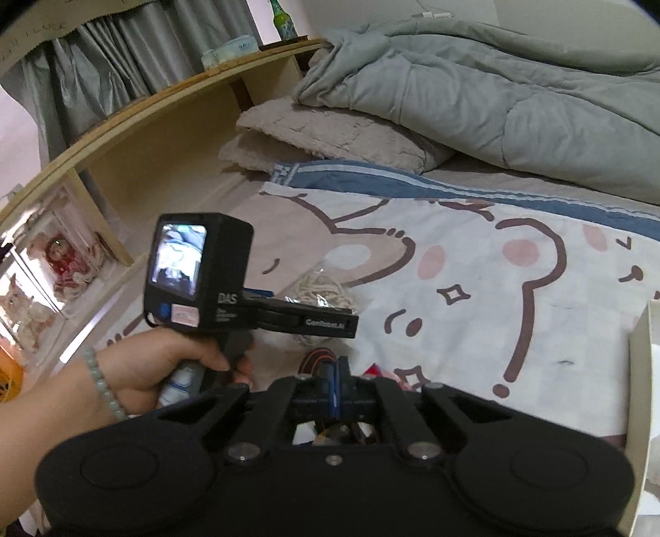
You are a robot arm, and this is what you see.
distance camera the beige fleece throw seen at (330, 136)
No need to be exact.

about 21 in

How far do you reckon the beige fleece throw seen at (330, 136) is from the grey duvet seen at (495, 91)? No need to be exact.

about 13 in

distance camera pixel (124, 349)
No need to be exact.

about 7 in

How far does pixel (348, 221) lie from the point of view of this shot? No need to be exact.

about 18 in

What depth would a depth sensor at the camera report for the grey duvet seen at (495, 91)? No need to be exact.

about 17 in

